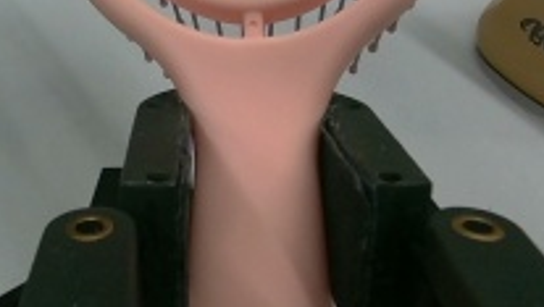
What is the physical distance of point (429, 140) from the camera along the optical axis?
248 mm

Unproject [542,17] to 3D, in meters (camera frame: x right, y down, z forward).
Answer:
(0.109, -0.056, 0.243)

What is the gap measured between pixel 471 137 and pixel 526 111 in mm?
34

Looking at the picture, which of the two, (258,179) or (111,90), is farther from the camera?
(111,90)

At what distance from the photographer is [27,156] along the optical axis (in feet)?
0.702

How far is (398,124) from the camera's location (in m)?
0.251

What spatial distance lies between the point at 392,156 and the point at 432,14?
9.72 inches

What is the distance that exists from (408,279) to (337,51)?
31 mm

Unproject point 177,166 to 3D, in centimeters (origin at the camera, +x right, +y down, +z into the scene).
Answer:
(-1.1, 0.2, 6.6)

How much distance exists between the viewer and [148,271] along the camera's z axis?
6.6 centimetres

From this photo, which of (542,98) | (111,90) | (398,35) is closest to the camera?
(111,90)

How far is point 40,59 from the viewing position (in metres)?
0.245

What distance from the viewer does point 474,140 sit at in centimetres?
25.2

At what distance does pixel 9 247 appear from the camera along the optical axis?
19.1 cm

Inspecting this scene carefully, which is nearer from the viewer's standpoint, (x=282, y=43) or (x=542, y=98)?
(x=282, y=43)

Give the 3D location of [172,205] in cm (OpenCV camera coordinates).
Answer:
(-1.1, 0.6, 6.3)

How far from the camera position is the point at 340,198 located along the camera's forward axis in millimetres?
75

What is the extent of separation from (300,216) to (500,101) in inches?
8.56

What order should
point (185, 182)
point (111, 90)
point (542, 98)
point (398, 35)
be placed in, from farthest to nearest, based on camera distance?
point (398, 35) → point (542, 98) → point (111, 90) → point (185, 182)

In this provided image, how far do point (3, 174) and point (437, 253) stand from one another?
0.609 ft

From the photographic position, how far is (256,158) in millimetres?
76

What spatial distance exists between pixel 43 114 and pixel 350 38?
0.596ft

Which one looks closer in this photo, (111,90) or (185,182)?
(185,182)
